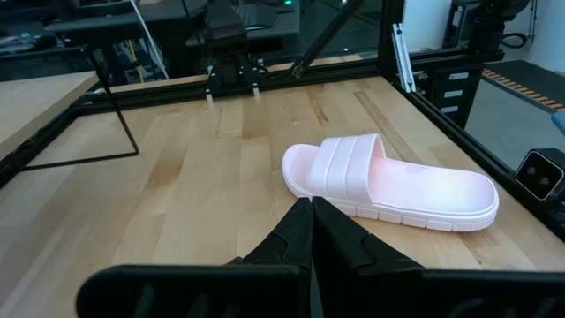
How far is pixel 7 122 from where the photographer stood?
295 millimetres

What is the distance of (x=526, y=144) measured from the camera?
1.805 meters

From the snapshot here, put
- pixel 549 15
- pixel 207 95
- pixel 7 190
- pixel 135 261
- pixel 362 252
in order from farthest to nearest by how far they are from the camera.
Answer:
pixel 549 15 → pixel 207 95 → pixel 7 190 → pixel 135 261 → pixel 362 252

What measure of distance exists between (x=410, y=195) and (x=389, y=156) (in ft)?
0.381

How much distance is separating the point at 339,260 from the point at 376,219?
28.2 cm

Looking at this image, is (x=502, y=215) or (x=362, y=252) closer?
(x=362, y=252)

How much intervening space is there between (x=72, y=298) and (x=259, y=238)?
0.648ft

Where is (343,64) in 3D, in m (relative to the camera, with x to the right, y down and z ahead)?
(0.147, -0.247, 0.716)

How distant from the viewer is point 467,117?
76.0cm

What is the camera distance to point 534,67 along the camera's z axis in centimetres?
282.8

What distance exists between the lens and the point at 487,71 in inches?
112.52

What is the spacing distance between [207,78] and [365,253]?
2.588ft

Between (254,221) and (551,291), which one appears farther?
(254,221)

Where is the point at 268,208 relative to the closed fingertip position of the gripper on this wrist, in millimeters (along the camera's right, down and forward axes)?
(-31, 40, 255)

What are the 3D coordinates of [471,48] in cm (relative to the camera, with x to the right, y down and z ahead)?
(45.7, -28.0, 69.3)

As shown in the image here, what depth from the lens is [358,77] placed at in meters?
0.696

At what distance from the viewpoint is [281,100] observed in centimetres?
63.6

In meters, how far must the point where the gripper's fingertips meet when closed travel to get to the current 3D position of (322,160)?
0.241

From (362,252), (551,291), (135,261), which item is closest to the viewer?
(551,291)

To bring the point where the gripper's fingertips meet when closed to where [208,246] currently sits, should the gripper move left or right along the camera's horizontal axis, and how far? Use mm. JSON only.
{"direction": "left", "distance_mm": 97}

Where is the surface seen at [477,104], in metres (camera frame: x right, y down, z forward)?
(1.565, -0.470, 2.308)

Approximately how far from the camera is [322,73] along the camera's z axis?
27.23 inches

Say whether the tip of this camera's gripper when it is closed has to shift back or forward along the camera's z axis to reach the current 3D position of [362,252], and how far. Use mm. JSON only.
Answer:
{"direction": "back", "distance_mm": 46}

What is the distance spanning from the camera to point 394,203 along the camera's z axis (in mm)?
314

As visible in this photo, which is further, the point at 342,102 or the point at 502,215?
the point at 342,102

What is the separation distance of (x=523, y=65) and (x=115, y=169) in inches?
149.02

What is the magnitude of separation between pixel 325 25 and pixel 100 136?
53.9cm
